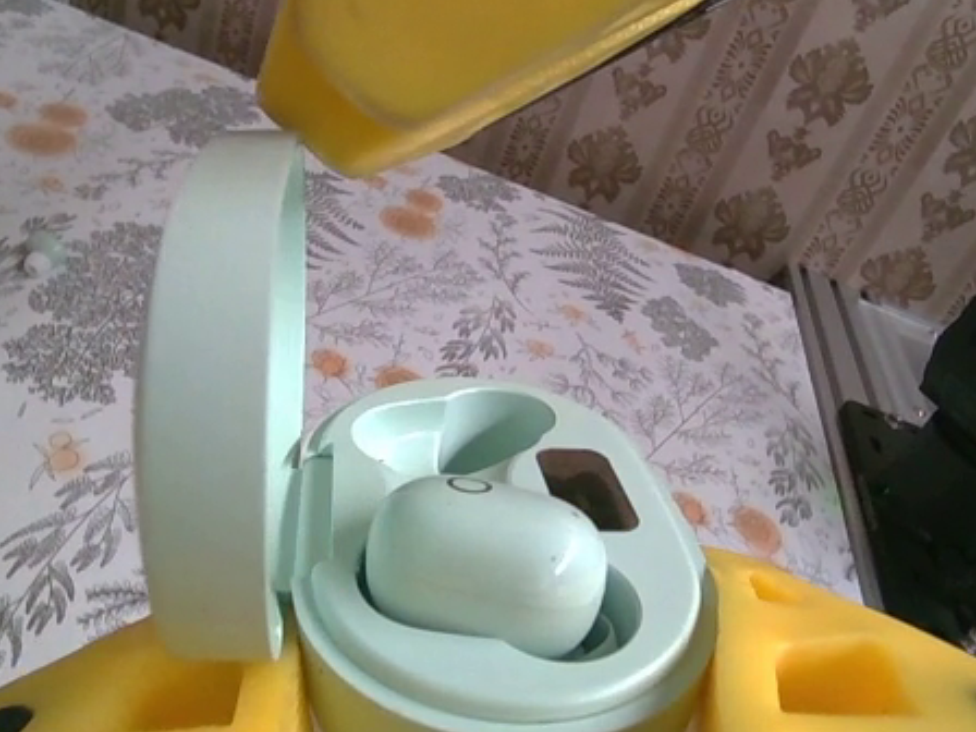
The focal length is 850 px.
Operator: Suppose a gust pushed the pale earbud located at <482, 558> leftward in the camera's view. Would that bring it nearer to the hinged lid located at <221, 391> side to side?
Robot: yes
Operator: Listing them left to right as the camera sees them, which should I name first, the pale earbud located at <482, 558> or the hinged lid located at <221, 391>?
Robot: the hinged lid
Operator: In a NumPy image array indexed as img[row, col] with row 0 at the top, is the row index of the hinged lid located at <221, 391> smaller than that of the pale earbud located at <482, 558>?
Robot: yes
